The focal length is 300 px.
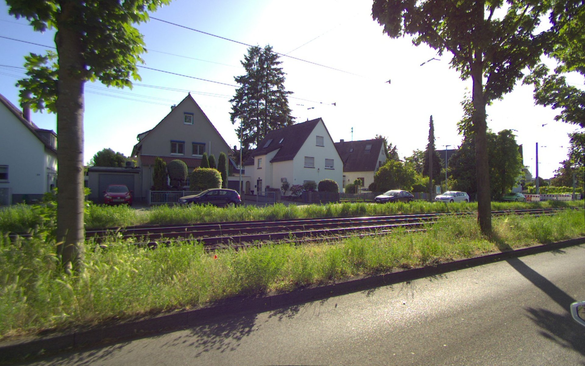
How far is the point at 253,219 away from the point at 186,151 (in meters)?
18.1

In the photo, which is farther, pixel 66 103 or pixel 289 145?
pixel 289 145

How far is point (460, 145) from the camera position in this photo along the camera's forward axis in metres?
47.4

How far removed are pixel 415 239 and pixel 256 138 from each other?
157 ft

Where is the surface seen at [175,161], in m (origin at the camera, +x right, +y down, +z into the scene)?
(-9.43, -1.82, 23.61)

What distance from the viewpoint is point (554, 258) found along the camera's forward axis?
6660 millimetres

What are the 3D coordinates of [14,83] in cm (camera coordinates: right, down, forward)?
(-353, -124, 378)

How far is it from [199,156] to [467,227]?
25060 mm

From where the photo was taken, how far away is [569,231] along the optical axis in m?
9.38

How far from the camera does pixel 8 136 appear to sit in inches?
878

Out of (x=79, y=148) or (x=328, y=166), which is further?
(x=328, y=166)

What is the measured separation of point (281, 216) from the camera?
14207 mm

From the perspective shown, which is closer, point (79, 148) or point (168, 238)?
point (79, 148)

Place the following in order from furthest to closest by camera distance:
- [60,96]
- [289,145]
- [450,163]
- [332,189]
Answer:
[450,163]
[289,145]
[332,189]
[60,96]

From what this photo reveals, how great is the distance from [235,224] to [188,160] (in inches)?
703

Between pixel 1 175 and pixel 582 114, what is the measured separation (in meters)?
38.8

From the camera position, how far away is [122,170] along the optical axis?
25.1m

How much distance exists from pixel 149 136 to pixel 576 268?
2871 cm

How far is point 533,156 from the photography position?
2219 inches

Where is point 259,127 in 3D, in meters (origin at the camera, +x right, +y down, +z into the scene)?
(-6.58, -10.31, 55.50)

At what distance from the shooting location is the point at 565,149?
49.3 feet

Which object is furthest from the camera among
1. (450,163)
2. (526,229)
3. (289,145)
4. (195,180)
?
(450,163)

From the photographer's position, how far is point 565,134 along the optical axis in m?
14.7
